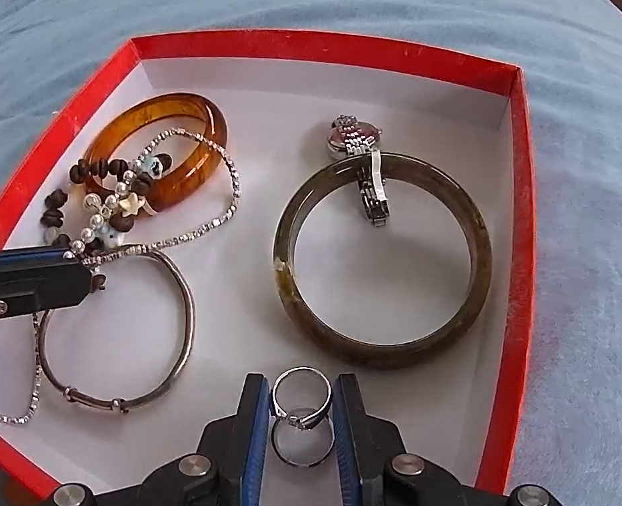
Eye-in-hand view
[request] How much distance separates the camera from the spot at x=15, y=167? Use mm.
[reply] The spot at x=15, y=167 sits about 191 mm away.
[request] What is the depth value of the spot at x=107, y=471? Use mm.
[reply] Roughly 113 mm from the viewpoint.
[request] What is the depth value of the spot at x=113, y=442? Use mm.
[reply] Its depth is about 119 mm.
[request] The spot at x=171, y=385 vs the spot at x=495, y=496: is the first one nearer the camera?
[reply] No.
